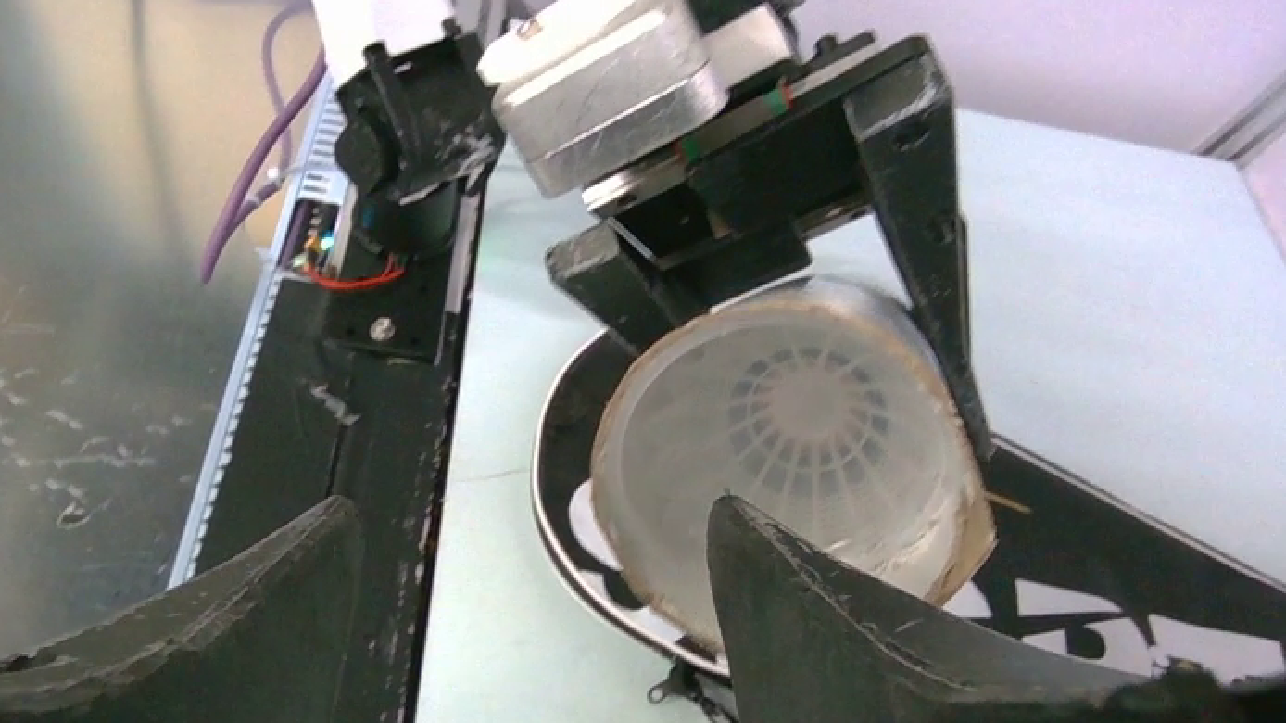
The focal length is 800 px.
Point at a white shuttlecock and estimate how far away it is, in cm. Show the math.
Location: (812, 401)
Opposite edges: (604, 538), (956, 410)
Size in pixels = √((956 − 604)² + (538 − 410)²) = 375 px
Physical size ≈ 6.4 cm
Distance from the camera = focal length × physical size / size in pixels = 800 × 6.4 / 375 = 13.7 cm
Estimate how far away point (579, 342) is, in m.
0.53
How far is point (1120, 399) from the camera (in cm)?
58.3
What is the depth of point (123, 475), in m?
0.43
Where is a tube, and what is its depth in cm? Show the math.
Location: (788, 443)
Opposite edges: (601, 537), (956, 412)
Size in pixels = √((956 − 601)² + (537 − 412)²) = 376 px
Physical size ≈ 6.4 cm
Distance from the camera = focal length × physical size / size in pixels = 800 × 6.4 / 376 = 13.6 cm
